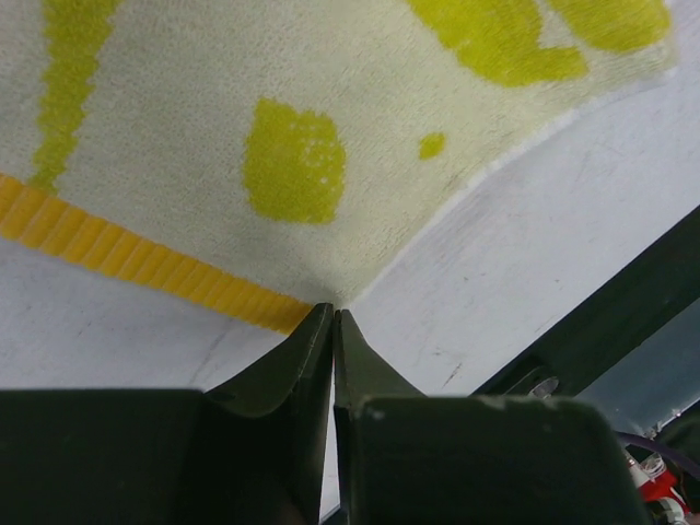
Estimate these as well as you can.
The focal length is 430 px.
**Question:** What's the range from the camera to the surface at column 669, row 321, in inches?
**Answer:** About 13.2 in

**Question:** Judging from the image, how far is the towel at pixel column 329, row 89 from the surface at column 187, row 84, in inches?
**Answer:** About 1.3 in

**Question:** Which object, the surface at column 125, row 381 or the towel at pixel column 329, row 89, has more distance to the camera?
**Answer:** The surface at column 125, row 381

